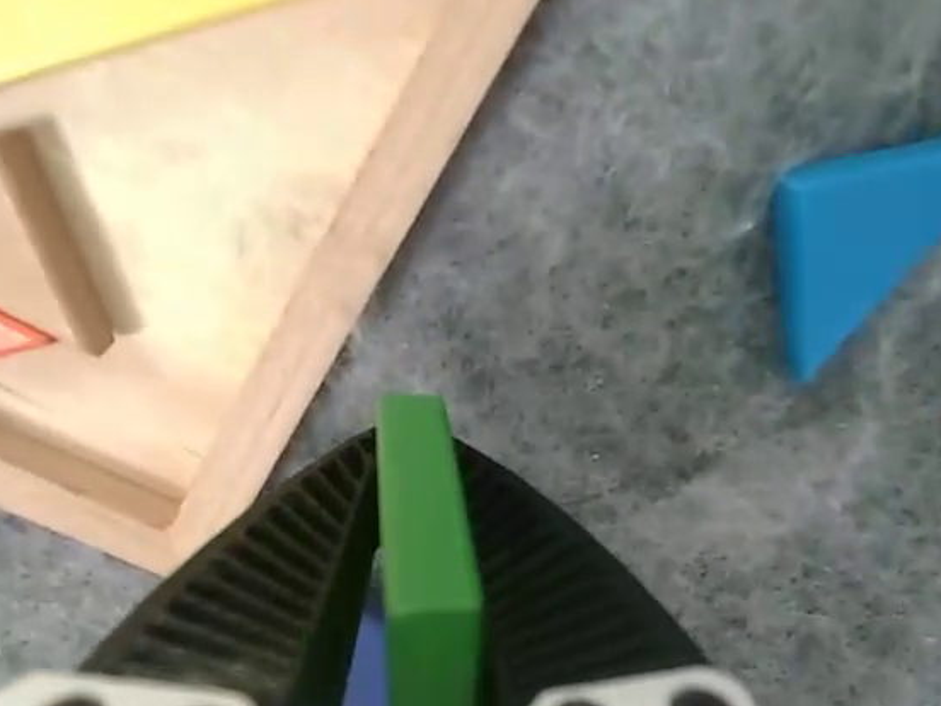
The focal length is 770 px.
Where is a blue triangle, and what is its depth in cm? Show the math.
Pixel: (854, 251)
Endpoints: (803, 163), (911, 267)
Apparent size = √((911 - 803)² + (267 - 163)²) = 150 px
Actual size ≈ 2.3 cm
Distance from the camera = focal length · actual size / apparent size = 770 · 2.3 / 150 = 11.8 cm
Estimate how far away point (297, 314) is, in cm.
12.4
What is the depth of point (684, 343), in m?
0.134
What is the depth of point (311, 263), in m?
0.122
